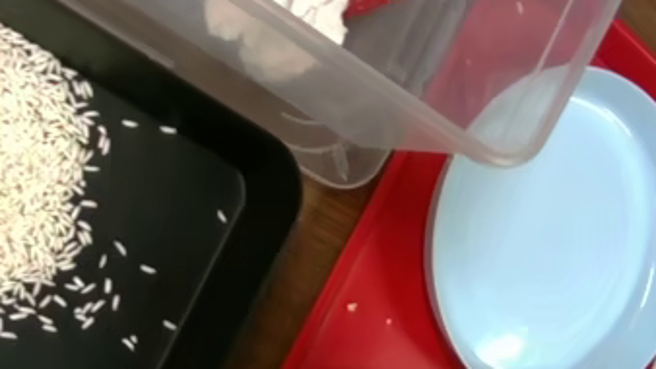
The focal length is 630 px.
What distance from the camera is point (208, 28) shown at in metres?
0.232

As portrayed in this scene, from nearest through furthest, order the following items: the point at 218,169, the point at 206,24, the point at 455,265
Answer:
the point at 206,24
the point at 218,169
the point at 455,265

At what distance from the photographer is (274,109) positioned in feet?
0.954

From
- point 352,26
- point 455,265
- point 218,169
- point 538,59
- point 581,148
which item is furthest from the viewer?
point 581,148

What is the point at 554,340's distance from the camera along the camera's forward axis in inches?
14.52

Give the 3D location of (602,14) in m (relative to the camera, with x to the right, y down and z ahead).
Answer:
(0.096, -0.059, 0.241)

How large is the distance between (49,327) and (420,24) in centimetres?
22.4

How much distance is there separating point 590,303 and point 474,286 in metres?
0.085

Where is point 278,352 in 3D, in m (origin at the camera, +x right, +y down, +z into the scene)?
(-0.024, 0.081, 0.297)

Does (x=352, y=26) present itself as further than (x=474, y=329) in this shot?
No

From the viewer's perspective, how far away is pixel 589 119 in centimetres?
37.7

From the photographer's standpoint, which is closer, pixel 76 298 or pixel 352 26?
pixel 76 298

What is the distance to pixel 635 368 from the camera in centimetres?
37.5

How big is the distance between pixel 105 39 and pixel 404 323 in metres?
0.198

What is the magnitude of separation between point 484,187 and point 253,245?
13.7 cm

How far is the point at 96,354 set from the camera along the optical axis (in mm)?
256

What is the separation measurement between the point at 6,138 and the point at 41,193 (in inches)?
0.99

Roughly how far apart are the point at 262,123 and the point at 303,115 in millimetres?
20

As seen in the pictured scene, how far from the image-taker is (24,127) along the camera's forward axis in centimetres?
24.3

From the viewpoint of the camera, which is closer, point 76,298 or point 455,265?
point 76,298

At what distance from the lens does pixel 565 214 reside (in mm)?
372

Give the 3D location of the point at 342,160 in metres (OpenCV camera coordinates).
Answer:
(0.006, -0.011, 0.305)

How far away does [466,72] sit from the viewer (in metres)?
0.292
